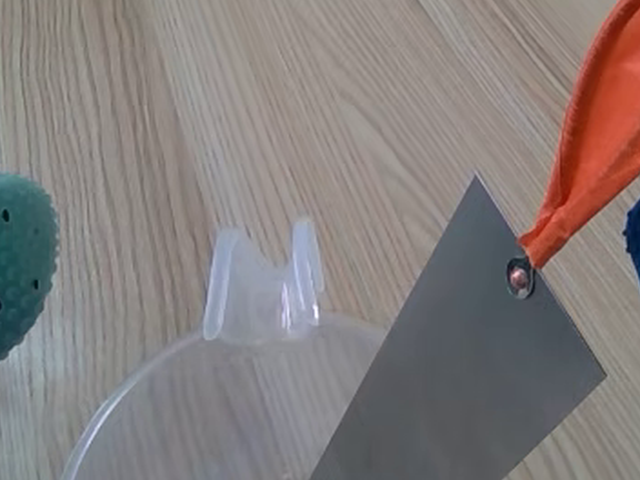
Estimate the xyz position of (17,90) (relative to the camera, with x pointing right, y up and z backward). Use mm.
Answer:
(-158, 79, -389)

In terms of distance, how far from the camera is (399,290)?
28.9 cm

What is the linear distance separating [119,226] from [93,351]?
6.0 centimetres

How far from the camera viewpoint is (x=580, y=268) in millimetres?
281

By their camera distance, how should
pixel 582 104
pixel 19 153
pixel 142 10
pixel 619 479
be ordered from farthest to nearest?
pixel 142 10
pixel 19 153
pixel 619 479
pixel 582 104

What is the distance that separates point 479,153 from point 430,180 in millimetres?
28

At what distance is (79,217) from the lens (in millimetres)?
335

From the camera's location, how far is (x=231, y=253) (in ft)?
1.01

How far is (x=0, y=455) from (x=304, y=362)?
0.11 m

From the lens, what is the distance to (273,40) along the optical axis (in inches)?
15.14

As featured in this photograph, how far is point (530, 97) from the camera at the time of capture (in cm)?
33.7

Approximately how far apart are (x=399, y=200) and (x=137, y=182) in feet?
0.40

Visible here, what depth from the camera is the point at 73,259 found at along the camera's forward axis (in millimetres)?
322

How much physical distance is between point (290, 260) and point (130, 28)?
0.619 feet

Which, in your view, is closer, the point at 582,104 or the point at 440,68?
the point at 582,104

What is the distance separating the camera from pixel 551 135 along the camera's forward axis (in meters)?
0.32

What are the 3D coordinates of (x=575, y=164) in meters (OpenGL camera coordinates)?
(0.039, 0.011, -0.105)

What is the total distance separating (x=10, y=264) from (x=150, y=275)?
8.35 inches

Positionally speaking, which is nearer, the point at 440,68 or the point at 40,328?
the point at 40,328

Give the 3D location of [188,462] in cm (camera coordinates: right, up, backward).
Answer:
(-4.6, -7.8, -26.4)

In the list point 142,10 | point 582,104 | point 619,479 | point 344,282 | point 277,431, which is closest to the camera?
point 582,104

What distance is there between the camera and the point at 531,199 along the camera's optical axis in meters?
0.30

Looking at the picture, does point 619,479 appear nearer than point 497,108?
Yes
